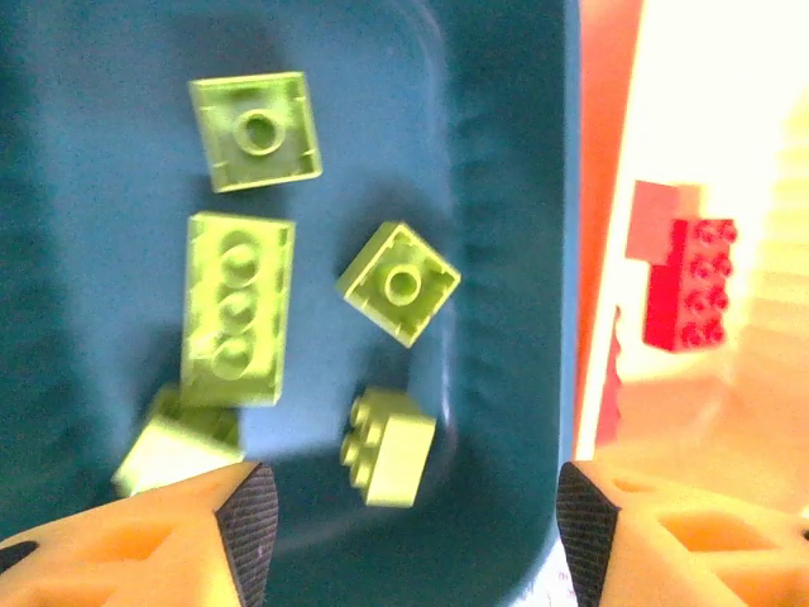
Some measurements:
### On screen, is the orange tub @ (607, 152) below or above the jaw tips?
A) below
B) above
B) above

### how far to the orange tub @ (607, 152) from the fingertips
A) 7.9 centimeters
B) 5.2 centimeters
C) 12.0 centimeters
C) 12.0 centimeters

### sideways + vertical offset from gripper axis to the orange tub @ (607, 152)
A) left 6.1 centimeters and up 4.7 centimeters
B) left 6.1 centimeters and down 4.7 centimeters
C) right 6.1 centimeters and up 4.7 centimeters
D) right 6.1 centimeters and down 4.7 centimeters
C) right 6.1 centimeters and up 4.7 centimeters

